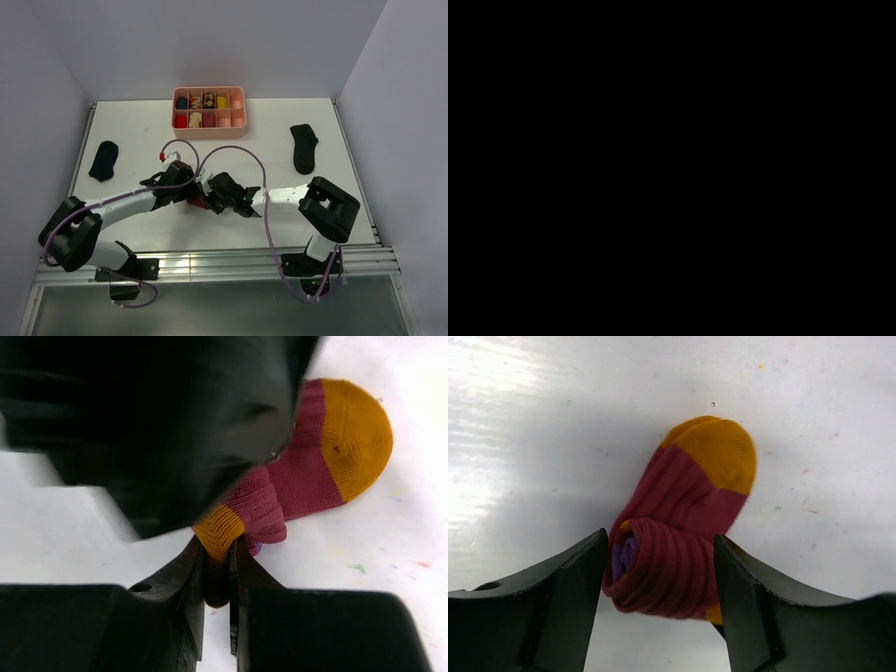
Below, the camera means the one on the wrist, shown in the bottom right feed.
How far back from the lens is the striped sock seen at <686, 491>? 171 mm
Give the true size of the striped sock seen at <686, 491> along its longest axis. 123 mm
